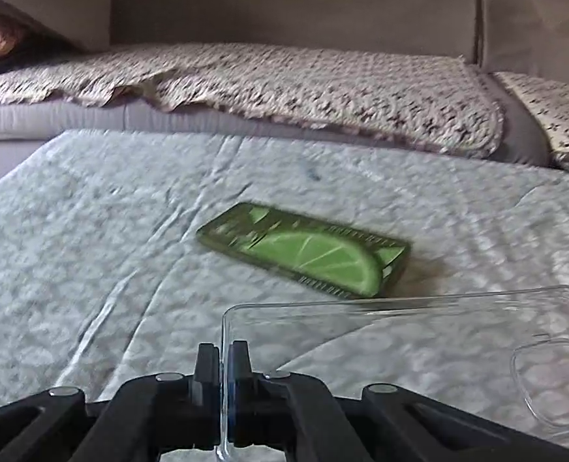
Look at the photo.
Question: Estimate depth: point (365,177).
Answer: 15.5 inches

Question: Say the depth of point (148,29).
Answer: 46.4 inches

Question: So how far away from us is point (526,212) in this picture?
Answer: 14.2 inches

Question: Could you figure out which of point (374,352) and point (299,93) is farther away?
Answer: Point (299,93)

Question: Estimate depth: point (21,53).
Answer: 38.5 inches

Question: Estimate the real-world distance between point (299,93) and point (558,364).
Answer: 23.8 inches

